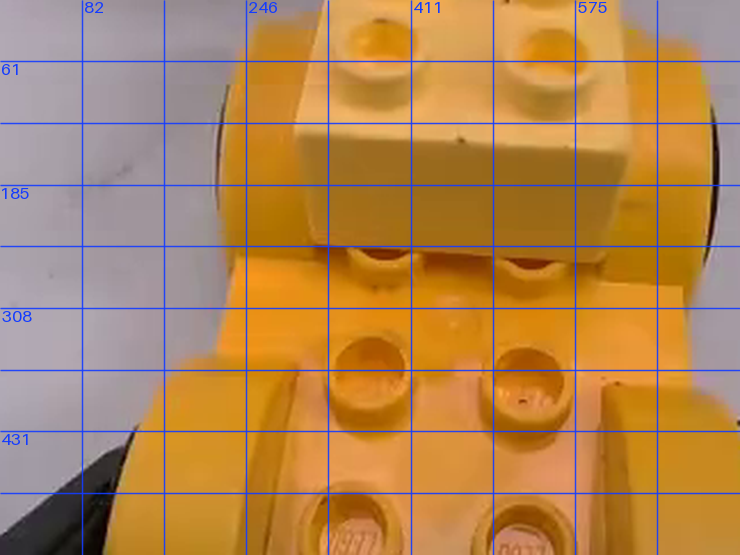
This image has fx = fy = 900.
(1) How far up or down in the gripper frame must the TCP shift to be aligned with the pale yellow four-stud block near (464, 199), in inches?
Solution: 1.2 inches up
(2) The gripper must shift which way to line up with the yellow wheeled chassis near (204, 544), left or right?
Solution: left
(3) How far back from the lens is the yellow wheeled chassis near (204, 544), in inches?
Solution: 2.9 inches
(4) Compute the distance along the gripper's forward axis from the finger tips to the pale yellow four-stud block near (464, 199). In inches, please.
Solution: 0.4 inches
